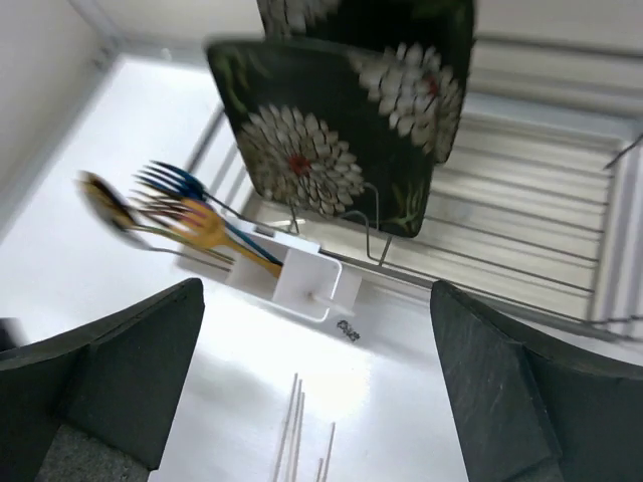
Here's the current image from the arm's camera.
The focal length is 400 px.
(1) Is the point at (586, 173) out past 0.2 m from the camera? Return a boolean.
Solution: True
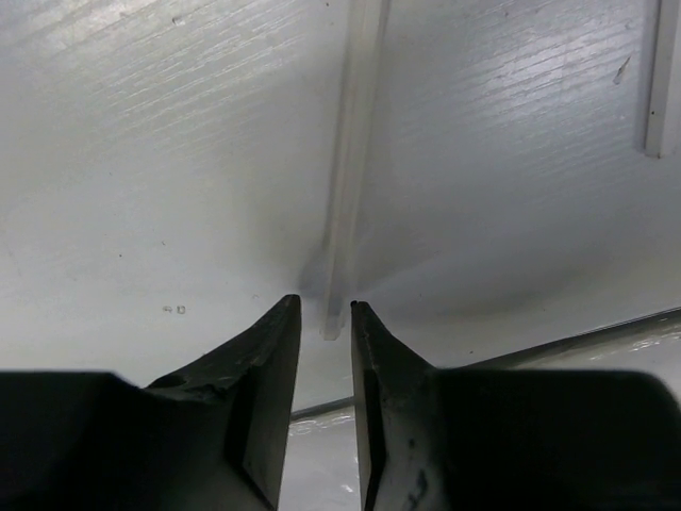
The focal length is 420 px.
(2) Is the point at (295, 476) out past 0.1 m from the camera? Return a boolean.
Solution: True
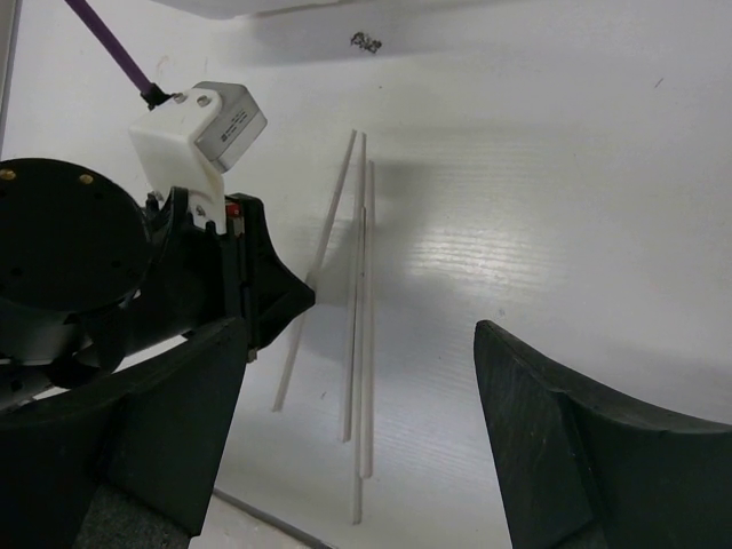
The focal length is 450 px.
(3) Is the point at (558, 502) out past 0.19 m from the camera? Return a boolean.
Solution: False
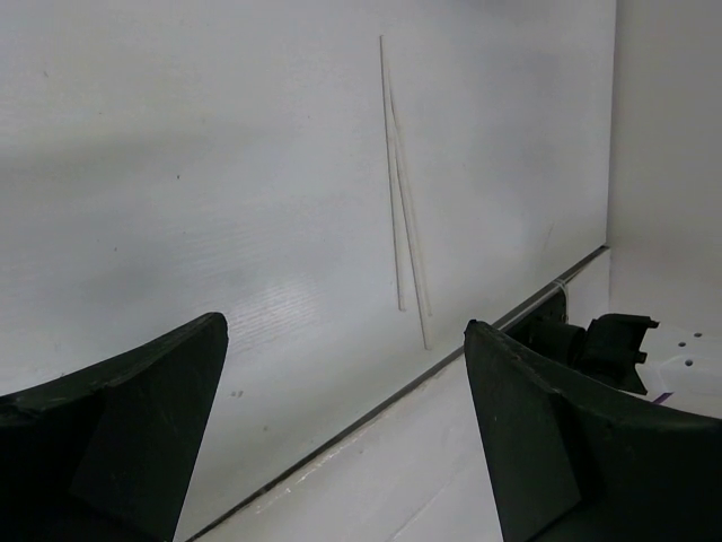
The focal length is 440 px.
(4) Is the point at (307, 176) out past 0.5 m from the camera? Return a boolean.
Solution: False
